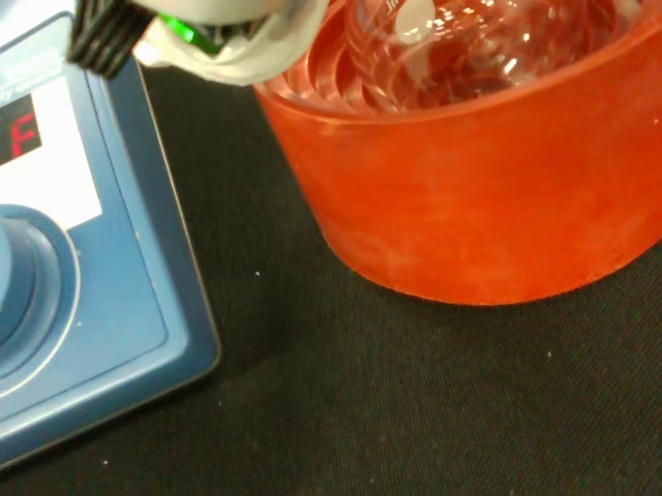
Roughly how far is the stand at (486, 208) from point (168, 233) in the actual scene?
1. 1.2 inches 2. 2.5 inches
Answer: 2. 2.5 inches
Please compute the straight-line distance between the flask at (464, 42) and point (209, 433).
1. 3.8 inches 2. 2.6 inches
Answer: 1. 3.8 inches
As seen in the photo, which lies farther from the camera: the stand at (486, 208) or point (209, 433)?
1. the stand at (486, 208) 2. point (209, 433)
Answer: 2. point (209, 433)
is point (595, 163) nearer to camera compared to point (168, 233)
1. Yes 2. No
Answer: 1. Yes
